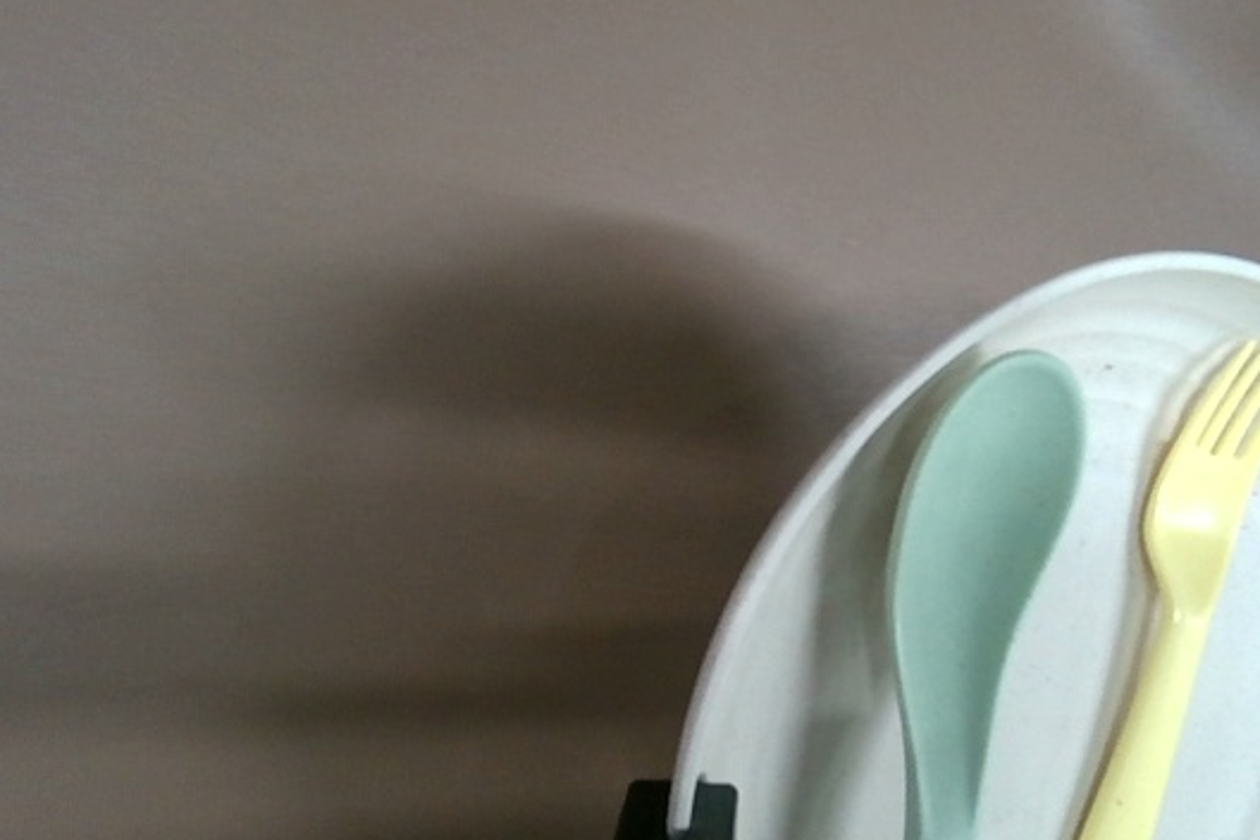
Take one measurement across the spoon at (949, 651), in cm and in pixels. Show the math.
True size: about 9.8 cm
Edges: (904, 833), (1024, 352)
Size in pixels = sqrt((1024 - 904)^2 + (833 - 352)^2) = 496 px
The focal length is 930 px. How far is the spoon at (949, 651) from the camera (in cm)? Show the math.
Depth = focal length * true size / size in pixels = 930 * 9.8 / 496 = 18.4 cm
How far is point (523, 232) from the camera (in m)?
0.228
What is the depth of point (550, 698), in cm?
25.9
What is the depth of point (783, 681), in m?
0.170
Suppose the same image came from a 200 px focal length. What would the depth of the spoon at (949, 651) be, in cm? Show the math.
Depth = focal length * true size / size in pixels = 200 * 9.8 / 496 = 4.0 cm
